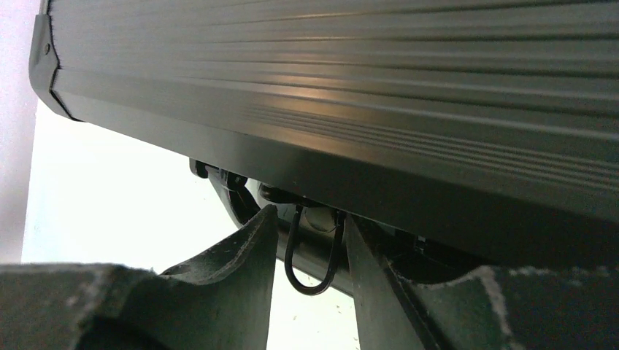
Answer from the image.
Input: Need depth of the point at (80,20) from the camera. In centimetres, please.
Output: 13.8 cm
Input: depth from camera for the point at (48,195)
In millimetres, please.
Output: 441 mm
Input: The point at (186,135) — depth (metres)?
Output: 0.094 m
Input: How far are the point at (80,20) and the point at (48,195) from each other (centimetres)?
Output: 41.8 cm
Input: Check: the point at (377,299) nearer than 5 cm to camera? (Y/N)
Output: N
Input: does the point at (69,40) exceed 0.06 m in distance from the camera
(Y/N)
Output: Y
